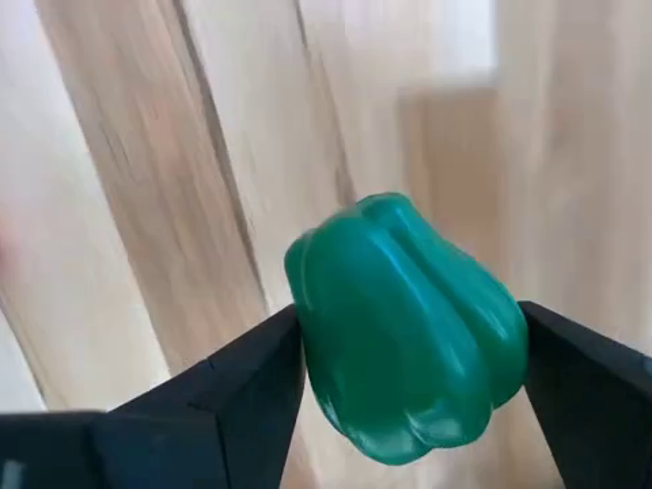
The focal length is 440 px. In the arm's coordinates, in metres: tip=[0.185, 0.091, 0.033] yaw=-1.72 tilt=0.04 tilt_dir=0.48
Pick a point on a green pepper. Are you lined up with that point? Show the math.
Green pepper: pixel (408, 344)
Where the gripper would land: (418, 321)
Gap right in the image: about -0.004 m
Gap up in the image: about 0.007 m (measured parallel to the ground, though from here the point appears below the landing spot)
Image right, in the arm's axes = (cos(yaw), sin(yaw)) = (cos(-1.72), sin(-1.72)) = (-0.149, -0.989)
Image up, in the arm's axes = (-sin(yaw), cos(yaw)) = (0.989, -0.149)
Move = gap right * image right + gap up * image up = -0.004 * (-0.149, -0.989) + 0.007 * (0.989, -0.149) = (0.008, 0.003) m
Goal = tip + move = (0.185, 0.091) + (0.008, 0.003) = (0.193, 0.094) m
Distance to move = sqrt(0.008^2 + 0.003^2) = 0.009 m
Lined up (within 0.02 m)? 0.009 < 0.02, so yes
